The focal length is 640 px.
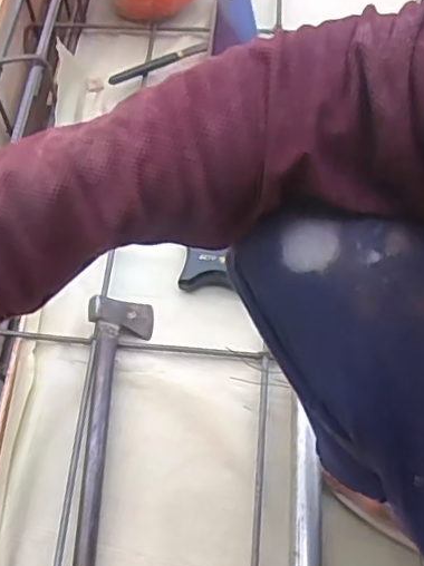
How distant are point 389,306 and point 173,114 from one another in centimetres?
14.5

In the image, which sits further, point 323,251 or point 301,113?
point 323,251

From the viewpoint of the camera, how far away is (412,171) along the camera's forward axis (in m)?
0.294

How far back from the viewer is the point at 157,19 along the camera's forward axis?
95.1 centimetres

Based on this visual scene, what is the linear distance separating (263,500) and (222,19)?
0.738 m

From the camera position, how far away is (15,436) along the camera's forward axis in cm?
62.8

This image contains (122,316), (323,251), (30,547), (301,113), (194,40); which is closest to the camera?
(301,113)

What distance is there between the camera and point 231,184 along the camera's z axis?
0.964 ft

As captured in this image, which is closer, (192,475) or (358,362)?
(358,362)

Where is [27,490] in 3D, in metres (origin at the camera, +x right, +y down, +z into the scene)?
(-0.179, 0.202, 0.601)

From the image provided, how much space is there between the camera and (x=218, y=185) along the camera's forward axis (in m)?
0.293

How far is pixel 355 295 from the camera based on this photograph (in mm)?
328

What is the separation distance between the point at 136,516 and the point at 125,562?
43 mm

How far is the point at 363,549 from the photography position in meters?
0.603

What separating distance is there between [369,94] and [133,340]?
46.0 centimetres

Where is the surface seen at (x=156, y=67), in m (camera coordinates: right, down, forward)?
(-0.077, -0.297, 0.872)

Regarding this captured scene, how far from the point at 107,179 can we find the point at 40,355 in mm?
429

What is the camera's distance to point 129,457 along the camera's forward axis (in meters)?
0.642

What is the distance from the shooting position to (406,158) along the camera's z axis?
29.1 centimetres

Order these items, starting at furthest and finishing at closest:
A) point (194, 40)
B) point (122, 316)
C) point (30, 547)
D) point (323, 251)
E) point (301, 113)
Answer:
1. point (194, 40)
2. point (122, 316)
3. point (30, 547)
4. point (323, 251)
5. point (301, 113)

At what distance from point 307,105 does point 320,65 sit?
0.062 feet

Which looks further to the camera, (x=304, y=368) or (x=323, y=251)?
(x=304, y=368)

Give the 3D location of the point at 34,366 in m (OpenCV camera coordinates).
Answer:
(-0.190, 0.089, 0.663)
